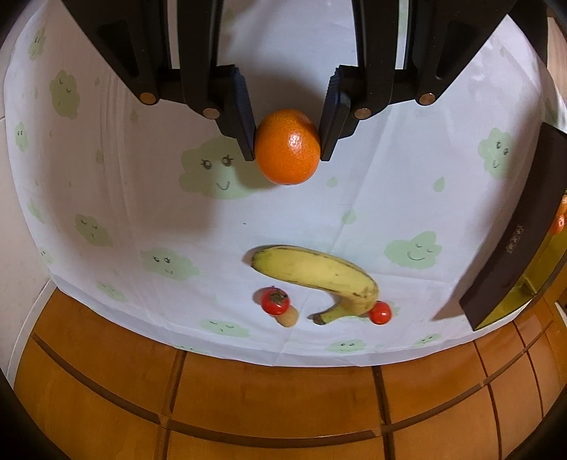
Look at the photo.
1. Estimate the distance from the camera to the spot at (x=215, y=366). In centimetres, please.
30.1
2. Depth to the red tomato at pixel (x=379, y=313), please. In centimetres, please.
20.2
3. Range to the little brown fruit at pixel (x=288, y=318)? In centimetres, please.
20.2
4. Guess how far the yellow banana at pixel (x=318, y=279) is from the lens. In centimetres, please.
15.4
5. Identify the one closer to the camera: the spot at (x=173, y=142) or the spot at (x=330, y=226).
spot at (x=173, y=142)
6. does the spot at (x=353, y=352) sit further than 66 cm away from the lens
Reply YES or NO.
NO
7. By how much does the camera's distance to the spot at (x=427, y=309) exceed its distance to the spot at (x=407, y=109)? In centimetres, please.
11.7
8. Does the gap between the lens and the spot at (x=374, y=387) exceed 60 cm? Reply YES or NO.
NO
